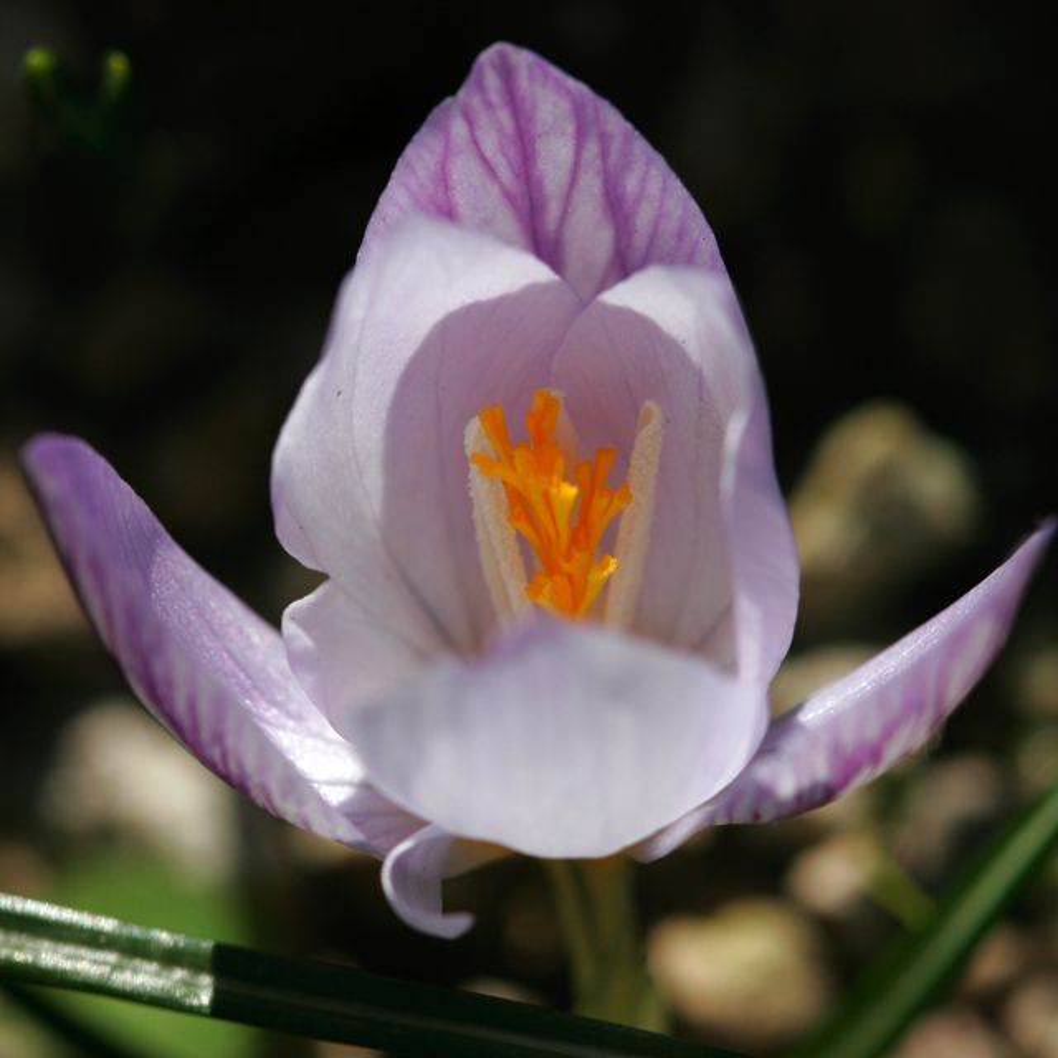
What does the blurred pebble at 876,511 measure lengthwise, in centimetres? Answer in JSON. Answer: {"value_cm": 1.7}
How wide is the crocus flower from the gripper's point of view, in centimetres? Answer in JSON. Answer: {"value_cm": 4.6}
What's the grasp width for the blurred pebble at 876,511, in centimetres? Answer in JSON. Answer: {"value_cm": 1.2}
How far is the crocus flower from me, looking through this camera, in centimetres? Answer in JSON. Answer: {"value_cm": 12.8}
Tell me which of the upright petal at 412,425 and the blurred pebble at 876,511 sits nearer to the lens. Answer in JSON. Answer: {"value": "upright petal"}
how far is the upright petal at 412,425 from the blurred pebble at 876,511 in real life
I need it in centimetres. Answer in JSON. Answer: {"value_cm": 6.8}
